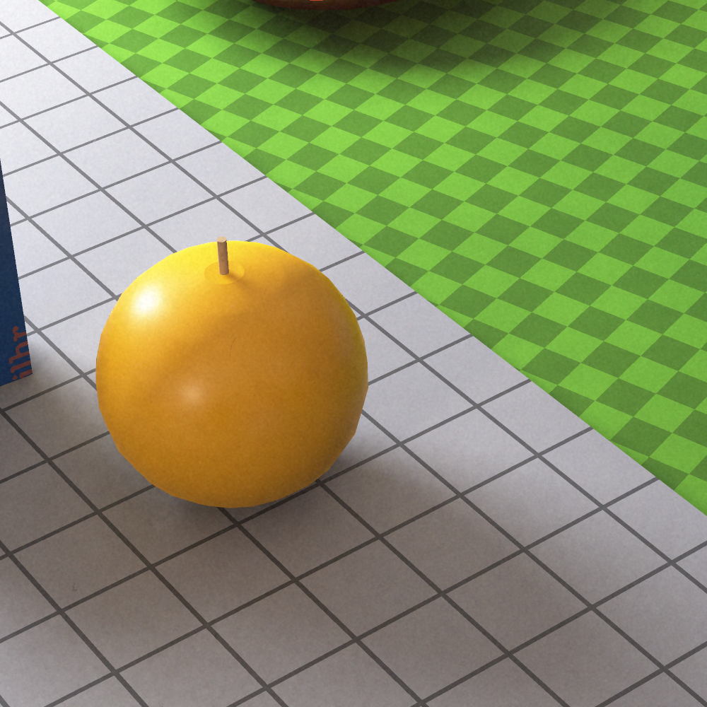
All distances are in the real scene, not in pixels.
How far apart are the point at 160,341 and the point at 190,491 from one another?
41 millimetres

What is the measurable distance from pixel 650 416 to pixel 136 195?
19.0 cm

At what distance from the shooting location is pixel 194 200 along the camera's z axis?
0.71 m

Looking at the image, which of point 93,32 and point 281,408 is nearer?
point 281,408

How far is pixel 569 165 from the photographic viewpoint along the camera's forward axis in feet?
2.38

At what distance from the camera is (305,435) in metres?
0.56

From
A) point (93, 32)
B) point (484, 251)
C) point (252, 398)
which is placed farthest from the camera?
point (93, 32)

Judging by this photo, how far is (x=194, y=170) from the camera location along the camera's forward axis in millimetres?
724

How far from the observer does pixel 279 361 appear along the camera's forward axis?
1.812 ft

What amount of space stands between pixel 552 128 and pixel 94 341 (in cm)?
18.4

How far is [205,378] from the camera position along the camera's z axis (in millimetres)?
550

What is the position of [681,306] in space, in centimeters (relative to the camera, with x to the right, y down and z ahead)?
(9.8, -1.4, 66.2)

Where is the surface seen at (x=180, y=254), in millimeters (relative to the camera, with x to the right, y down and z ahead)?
(-45, -26, 577)

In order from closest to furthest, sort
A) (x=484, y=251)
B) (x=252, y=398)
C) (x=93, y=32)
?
1. (x=252, y=398)
2. (x=484, y=251)
3. (x=93, y=32)

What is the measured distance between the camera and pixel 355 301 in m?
0.66

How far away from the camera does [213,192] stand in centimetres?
71.3

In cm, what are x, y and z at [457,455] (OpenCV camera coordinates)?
(2.9, 2.8, 60.7)

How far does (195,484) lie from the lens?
564 mm

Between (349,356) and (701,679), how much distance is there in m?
0.12

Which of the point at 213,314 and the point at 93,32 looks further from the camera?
the point at 93,32

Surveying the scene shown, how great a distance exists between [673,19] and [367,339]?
0.22 meters

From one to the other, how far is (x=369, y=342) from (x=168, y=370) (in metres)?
0.11
